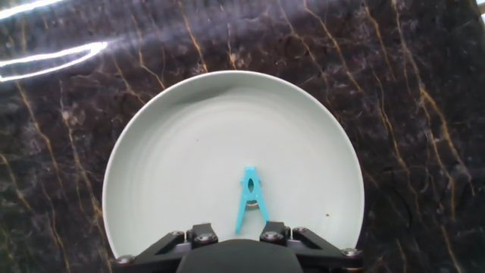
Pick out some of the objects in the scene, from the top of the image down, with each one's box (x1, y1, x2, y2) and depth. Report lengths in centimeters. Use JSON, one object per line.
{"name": "white round plate", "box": [102, 71, 364, 257], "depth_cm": 28.3}
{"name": "blue clothespin", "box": [236, 166, 269, 234], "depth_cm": 27.8}

